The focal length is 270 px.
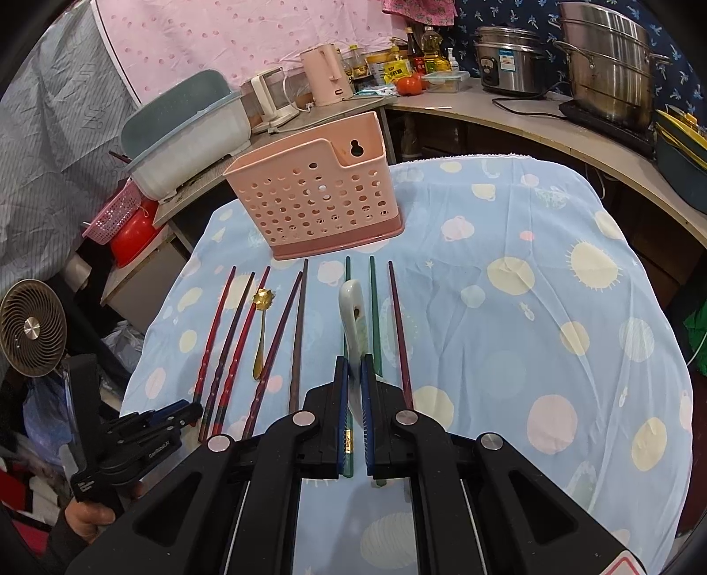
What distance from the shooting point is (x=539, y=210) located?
0.913 feet

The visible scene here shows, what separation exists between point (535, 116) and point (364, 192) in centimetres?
57.8

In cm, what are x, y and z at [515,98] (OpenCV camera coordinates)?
(50.1, -62.7, 58.0)

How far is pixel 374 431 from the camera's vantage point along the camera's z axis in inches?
2.81

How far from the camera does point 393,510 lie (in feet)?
0.506

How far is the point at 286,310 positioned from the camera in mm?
304

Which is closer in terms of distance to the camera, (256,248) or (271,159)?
(271,159)

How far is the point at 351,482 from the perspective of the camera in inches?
6.95

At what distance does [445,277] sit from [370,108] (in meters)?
0.675

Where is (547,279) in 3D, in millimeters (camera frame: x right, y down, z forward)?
(194, -19, 229)

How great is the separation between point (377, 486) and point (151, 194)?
2.850ft

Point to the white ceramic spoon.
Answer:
(352, 309)

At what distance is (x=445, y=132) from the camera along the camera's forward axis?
0.756 m

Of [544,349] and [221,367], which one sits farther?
[221,367]

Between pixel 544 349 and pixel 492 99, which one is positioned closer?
pixel 544 349

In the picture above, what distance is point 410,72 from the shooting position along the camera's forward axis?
2.560 feet

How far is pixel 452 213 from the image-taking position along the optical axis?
0.330 metres

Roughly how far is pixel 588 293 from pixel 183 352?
19.05 inches
